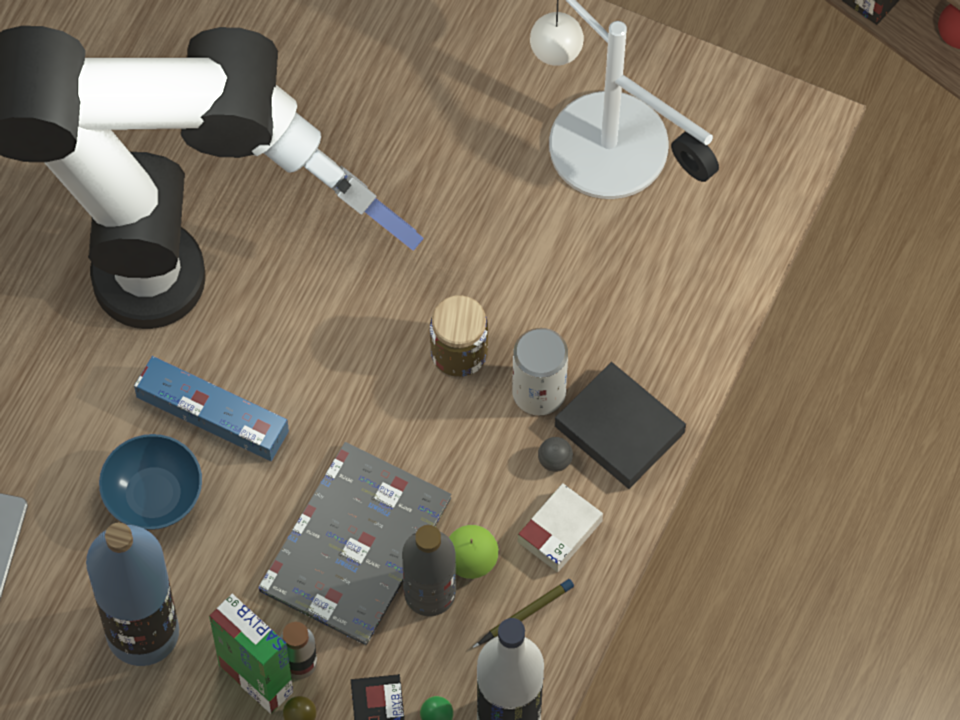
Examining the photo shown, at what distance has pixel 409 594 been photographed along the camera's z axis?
160.60 inches

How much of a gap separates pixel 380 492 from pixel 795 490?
903 millimetres

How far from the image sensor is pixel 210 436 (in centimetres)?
421.4

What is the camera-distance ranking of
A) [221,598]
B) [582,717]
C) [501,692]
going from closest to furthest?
[501,692] → [221,598] → [582,717]

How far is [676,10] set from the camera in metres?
5.198

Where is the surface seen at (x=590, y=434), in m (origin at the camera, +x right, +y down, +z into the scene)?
(0.135, 0.091, 4.184)

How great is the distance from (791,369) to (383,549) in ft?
3.318

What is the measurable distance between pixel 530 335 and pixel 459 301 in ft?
0.347

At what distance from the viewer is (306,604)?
410.9 centimetres

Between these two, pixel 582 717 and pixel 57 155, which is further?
pixel 582 717

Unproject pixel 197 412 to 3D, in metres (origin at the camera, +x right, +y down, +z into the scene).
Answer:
(-0.345, 0.064, 4.186)

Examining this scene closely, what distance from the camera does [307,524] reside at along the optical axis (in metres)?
4.152

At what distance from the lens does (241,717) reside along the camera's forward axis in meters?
4.063

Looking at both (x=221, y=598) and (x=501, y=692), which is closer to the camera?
(x=501, y=692)

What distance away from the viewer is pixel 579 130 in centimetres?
437.8

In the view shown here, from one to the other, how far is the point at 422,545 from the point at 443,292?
0.450 m

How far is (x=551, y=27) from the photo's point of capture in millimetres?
4250
